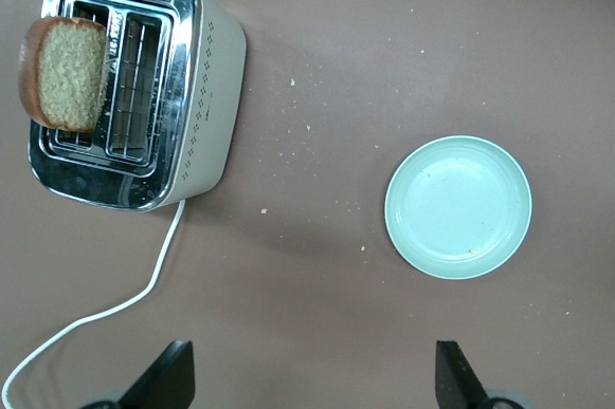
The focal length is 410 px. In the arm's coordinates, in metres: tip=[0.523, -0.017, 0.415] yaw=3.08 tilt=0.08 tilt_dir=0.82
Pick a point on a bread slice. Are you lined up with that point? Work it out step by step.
Bread slice: pixel (61, 84)
Where the gripper would land: (350, 193)
Gap right in the picture ~ -0.256 m
Gap up in the picture ~ 0.135 m
Picture right, in the arm's axes = (cos(yaw), sin(yaw)) = (cos(3.08), sin(3.08)) = (-0.998, 0.062)
Picture up, in the arm's axes = (-sin(yaw), cos(yaw)) = (-0.062, -0.998)
Move = gap right * picture right + gap up * picture up = -0.256 * (-0.998, 0.062) + 0.135 * (-0.062, -0.998) = (0.247, -0.151) m
Goal = tip + move = (0.523, -0.017) + (0.247, -0.151) = (0.770, -0.168) m
Length of the move = sqrt(0.247**2 + (-0.151)**2) = 0.289 m
Lined up (within 0.02 m)? 0.289 >= 0.02, so no
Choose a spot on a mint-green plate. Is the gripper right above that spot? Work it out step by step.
Mint-green plate: pixel (457, 196)
Where the gripper would land: (350, 193)
Gap right in the picture ~ 0.149 m
Gap up in the picture ~ -0.005 m
Picture right, in the arm's axes = (cos(yaw), sin(yaw)) = (cos(3.08), sin(3.08)) = (-0.998, 0.062)
Picture up, in the arm's axes = (-sin(yaw), cos(yaw)) = (-0.062, -0.998)
Move = gap right * picture right + gap up * picture up = 0.149 * (-0.998, 0.062) + (-0.005) * (-0.062, -0.998) = (-0.148, 0.014) m
Goal = tip + move = (0.523, -0.017) + (-0.148, 0.014) = (0.375, -0.003) m
Length of the move = sqrt((-0.148)**2 + 0.014**2) = 0.149 m
Lined up (within 0.02 m)? 0.149 >= 0.02, so no
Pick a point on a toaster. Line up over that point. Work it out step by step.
Toaster: pixel (154, 152)
Where the gripper would land: (350, 193)
Gap right in the picture ~ -0.187 m
Gap up in the picture ~ 0.069 m
Picture right, in the arm's axes = (cos(yaw), sin(yaw)) = (cos(3.08), sin(3.08)) = (-0.998, 0.062)
Picture up, in the arm's axes = (-sin(yaw), cos(yaw)) = (-0.062, -0.998)
Move = gap right * picture right + gap up * picture up = -0.187 * (-0.998, 0.062) + 0.069 * (-0.062, -0.998) = (0.182, -0.080) m
Goal = tip + move = (0.523, -0.017) + (0.182, -0.080) = (0.705, -0.097) m
Length of the move = sqrt(0.182**2 + (-0.080)**2) = 0.199 m
Lined up already (within 0.02 m)? 0.199 >= 0.02, so no
